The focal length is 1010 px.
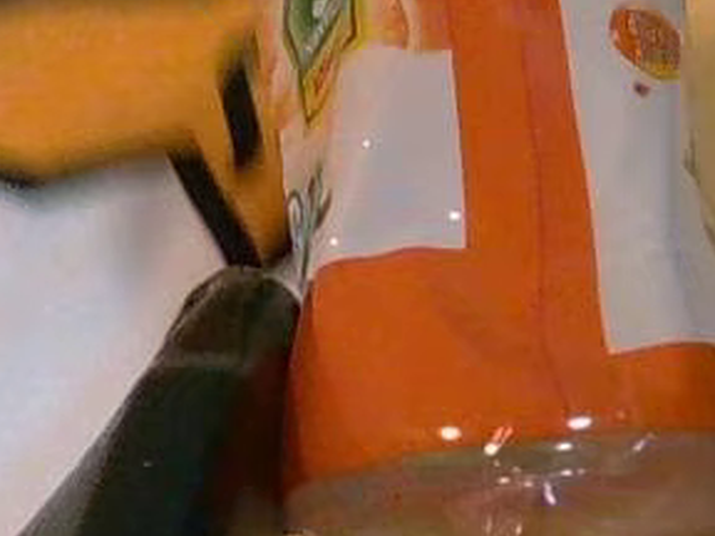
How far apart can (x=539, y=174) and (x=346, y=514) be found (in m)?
0.031

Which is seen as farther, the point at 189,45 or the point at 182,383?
the point at 189,45

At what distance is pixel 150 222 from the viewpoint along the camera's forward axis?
155mm

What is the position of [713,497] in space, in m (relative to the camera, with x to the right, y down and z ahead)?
(0.027, 0.018, 0.075)

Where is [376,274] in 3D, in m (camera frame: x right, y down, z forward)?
(0.002, 0.001, 0.082)

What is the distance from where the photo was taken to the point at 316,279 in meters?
0.085

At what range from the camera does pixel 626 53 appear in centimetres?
8.8

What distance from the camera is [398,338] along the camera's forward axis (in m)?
0.079

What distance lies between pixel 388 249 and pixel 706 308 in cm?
2.6

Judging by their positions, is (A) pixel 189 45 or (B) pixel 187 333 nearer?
(B) pixel 187 333

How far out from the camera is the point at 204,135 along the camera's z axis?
164 mm

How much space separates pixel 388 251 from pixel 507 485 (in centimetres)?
2.1

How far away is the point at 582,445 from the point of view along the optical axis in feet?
0.239

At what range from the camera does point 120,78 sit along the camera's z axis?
0.174 metres

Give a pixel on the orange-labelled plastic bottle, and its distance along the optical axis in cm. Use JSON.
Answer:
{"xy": [492, 147], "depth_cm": 8.3}

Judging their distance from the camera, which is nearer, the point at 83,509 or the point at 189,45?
the point at 83,509

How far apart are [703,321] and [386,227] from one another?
0.027m

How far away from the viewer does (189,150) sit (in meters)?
0.162
